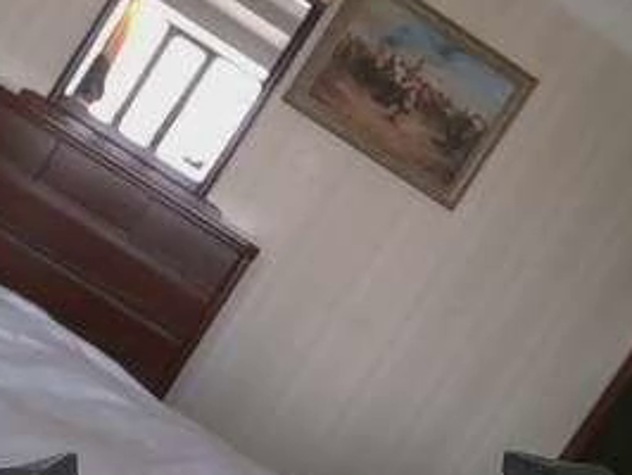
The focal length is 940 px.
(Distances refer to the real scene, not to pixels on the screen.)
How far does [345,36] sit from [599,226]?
124.8cm

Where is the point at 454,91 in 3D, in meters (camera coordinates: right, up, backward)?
(0.525, 0.553, -3.636)

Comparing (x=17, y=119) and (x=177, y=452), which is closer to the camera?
(x=177, y=452)

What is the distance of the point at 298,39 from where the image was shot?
3502 millimetres

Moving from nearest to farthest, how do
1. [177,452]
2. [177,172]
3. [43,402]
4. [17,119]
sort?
1. [43,402]
2. [177,452]
3. [17,119]
4. [177,172]

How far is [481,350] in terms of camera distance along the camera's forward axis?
375.6cm

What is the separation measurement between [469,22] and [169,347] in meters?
1.669

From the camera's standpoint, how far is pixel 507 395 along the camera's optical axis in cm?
378.8

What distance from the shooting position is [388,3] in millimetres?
3565

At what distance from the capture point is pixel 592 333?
3816 mm

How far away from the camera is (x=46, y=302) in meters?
3.057

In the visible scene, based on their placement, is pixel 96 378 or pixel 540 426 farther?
pixel 540 426

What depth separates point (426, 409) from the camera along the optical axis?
374.5cm

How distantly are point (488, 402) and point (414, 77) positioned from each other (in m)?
1.312

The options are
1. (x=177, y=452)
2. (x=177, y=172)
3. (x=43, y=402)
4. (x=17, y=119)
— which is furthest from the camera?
(x=177, y=172)

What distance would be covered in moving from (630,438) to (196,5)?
235.0 centimetres

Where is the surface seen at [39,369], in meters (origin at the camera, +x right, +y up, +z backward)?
(-0.414, -0.198, -1.375)

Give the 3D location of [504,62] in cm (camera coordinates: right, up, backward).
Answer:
(71.5, 66.2, -365.3)

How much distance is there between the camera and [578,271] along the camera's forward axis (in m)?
3.783

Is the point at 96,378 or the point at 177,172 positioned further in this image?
the point at 177,172

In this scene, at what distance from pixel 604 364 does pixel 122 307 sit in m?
1.961

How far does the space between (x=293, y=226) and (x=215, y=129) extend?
0.476 metres

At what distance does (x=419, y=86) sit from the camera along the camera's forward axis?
3.613 metres
